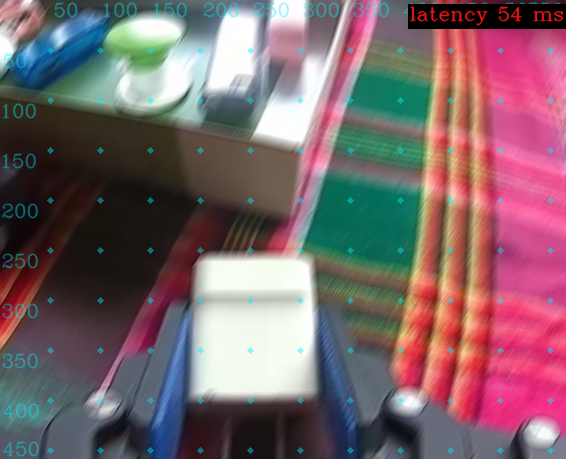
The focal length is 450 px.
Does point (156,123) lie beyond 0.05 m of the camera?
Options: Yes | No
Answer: Yes
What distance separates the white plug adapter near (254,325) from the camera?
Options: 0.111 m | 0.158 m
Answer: 0.111 m
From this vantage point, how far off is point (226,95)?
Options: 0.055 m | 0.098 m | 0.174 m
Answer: 0.174 m
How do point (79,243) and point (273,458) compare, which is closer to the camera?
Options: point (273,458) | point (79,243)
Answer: point (273,458)
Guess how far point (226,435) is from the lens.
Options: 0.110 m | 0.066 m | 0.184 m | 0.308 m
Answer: 0.110 m
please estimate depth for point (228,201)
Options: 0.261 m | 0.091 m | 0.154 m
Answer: 0.154 m
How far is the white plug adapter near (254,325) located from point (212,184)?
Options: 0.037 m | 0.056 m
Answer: 0.056 m
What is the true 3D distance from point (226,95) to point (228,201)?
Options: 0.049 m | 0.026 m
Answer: 0.049 m
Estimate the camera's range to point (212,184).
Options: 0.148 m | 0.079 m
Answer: 0.148 m
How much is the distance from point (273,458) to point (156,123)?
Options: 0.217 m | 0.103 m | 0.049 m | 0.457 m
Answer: 0.103 m
